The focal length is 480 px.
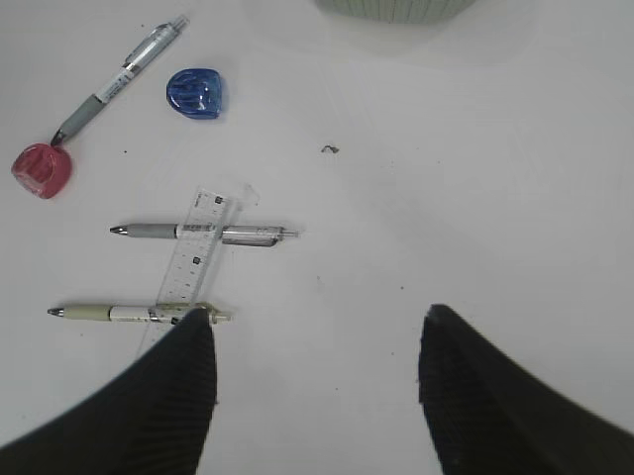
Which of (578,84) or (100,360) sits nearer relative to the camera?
(578,84)

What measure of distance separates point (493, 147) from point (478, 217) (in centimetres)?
5.3

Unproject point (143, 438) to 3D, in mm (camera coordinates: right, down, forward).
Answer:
(-27, 33, 74)

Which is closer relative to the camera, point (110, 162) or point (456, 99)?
point (456, 99)

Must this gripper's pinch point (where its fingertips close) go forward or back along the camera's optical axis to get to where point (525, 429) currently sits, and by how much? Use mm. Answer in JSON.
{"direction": "back", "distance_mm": 52}

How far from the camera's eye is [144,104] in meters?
0.398

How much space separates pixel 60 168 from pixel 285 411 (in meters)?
0.263

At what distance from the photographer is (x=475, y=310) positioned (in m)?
0.365

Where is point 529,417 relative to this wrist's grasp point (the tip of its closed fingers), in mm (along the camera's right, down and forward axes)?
(32, 4, -48)

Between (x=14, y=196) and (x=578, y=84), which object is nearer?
(x=578, y=84)

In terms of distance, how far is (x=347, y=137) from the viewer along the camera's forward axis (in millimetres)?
379

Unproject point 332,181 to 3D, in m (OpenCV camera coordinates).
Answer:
(0.011, -0.029, 0.380)

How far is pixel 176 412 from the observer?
0.299ft

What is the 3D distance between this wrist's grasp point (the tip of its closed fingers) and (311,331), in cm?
26.6

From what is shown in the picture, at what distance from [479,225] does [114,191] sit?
0.957ft

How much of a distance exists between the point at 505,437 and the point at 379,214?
0.306m

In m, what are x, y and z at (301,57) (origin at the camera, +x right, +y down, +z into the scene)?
(-0.014, -0.127, 0.384)

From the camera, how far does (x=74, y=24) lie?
406mm

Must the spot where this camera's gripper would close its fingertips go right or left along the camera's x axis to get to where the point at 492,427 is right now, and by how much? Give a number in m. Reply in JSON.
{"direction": "right", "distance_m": 0.029}

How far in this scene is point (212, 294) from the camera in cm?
38.9

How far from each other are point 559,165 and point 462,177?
2.73 inches

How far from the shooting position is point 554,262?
359 mm

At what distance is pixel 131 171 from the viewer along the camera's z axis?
39.9cm

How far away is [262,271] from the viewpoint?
385 mm

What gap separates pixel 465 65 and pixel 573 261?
0.543 ft
